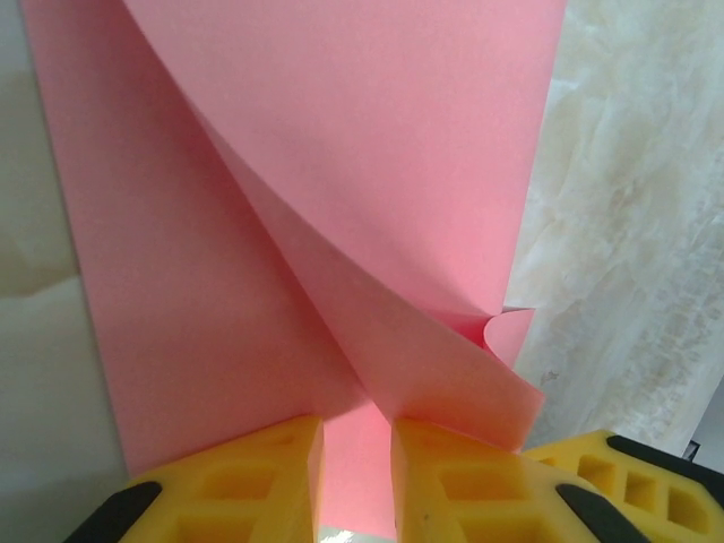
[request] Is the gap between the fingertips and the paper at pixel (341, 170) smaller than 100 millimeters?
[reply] Yes.
